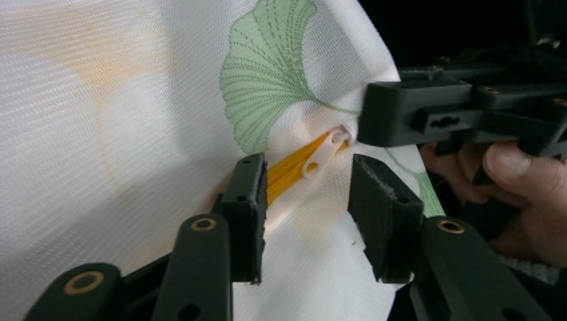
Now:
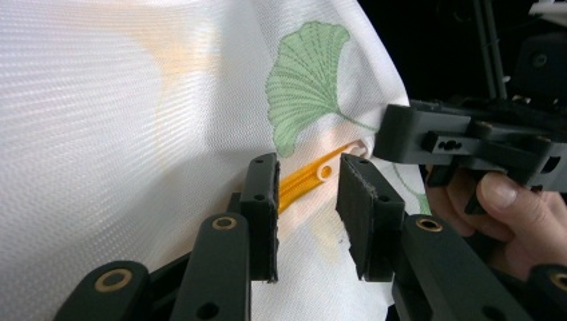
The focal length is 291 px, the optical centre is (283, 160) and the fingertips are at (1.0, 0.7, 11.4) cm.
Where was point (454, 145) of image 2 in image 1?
[450, 120]
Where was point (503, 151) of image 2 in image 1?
[511, 121]
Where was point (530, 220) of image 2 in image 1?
[545, 190]
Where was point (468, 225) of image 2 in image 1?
[481, 192]
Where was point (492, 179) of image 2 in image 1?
[500, 151]
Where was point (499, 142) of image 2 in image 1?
[506, 110]
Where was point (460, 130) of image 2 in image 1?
[459, 101]
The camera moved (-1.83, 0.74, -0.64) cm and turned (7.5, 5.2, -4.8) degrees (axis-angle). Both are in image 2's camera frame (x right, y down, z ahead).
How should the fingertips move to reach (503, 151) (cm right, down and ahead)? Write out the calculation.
In image 1: (511, 121)
Lens distortion: small
Without the rotation = (511, 121) rotated by (-7.5, -5.2, 4.8) degrees = (471, 177)
Shift in x = 471 − 503 = -32 px
Pixels from centre = 471 − 283 = 188 px
Depth = (focal length × move right − pixels from centre × move ahead) ÷ shift = (291 × (-1.83) − 188 × (-0.64)) ÷ (-32) = (-532.53 − (-120.32)) ÷ (-32) = -412.21 ÷ (-32) = 12.9 cm
Right of the camera = (x − centre x) × depth ÷ focal length = (503 − 283) × 12.9 ÷ 291 = 9.8 cm
Down from the camera = (y − centre y) × depth ÷ focal length = (151 − 160) × 12.9 ÷ 291 = -0.4 cm
From the fingertips = (right, down, depth) − fingertips = (9.8, -0.4, 12.9) − (1.0, 0.7, 11.4) = (8.8, -1.1, 1.5) cm
Is that point where the fingertips would close? no
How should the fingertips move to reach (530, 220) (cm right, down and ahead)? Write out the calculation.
In image 1: (545, 190)
Lens distortion: small
Without the rotation = (545, 190) rotated by (-7.5, -5.2, 4.8) degrees = (502, 246)
Shift in x = 502 − 530 = -28 px
Pixels from centre = 502 − 283 = 219 px
Depth = (focal length × move right − pixels from centre × move ahead) ÷ shift = (291 × (-1.83) − 219 × (-0.64)) ÷ (-28) = (-532.53 − (-140.16)) ÷ (-28) = -392.37 ÷ (-28) = 14.0 cm
Right of the camera = (x − centre x) × depth ÷ focal length = (530 − 283) × 14.0 ÷ 291 = 11.9 cm
Down from the camera = (y − centre y) × depth ÷ focal length = (220 − 160) × 14.0 ÷ 291 = 2.9 cm
From the fingertips = (right, down, depth) − fingertips = (11.9, 2.9, 14.0) − (1.0, 0.7, 11.4) = (10.9, 2.2, 2.6) cm
Is that point where the fingertips would close? no
